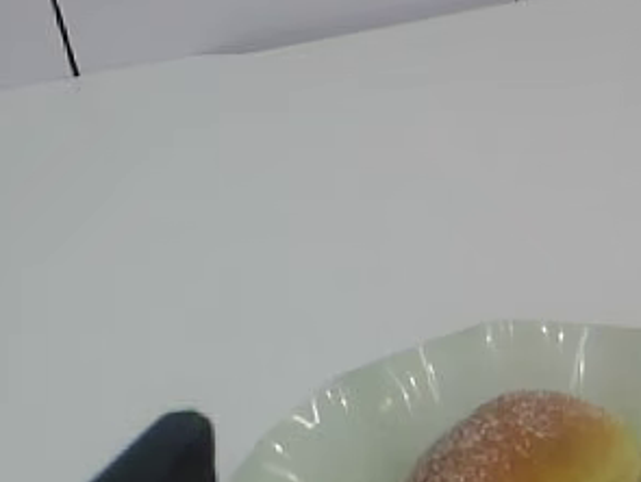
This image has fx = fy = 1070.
> Give the depth of the point at (592, 109) relative to the camera. Measure in millimetres.
724
> From where the camera stands, is the point at (318, 322) or the point at (283, 142) closer?
point at (318, 322)
> The point at (200, 81) is how far from the point at (544, 296), in millimetres?
444
> Please determine whether the point at (544, 296) is closer to the camera than the point at (279, 122). Return a boolean.
true
> Where along the depth axis is the point at (400, 296), counting from the camera, in millimetres?
563
